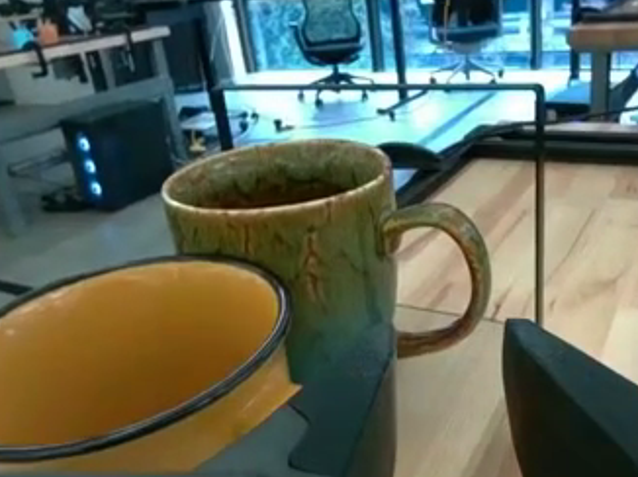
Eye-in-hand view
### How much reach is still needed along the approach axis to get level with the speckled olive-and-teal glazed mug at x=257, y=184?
Around 21.2 cm forward.

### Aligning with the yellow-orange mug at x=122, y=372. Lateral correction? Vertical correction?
You'd go 10.7 cm to the left and 6.8 cm down.

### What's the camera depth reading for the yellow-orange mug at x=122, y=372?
Approximately 22.9 cm.

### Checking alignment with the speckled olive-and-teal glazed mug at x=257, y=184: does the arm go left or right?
Left, no doubt.

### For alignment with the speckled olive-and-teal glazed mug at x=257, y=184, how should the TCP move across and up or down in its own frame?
The sideways and vertical offset from the gripper's axis to the speckled olive-and-teal glazed mug at x=257, y=184 is 7.7 cm to the left and 2.7 cm down.

